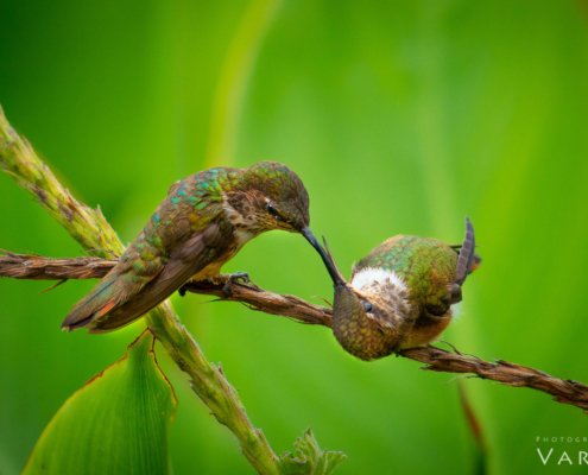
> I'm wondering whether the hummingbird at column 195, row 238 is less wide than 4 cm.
Yes
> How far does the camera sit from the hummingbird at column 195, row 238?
That's 249 mm.
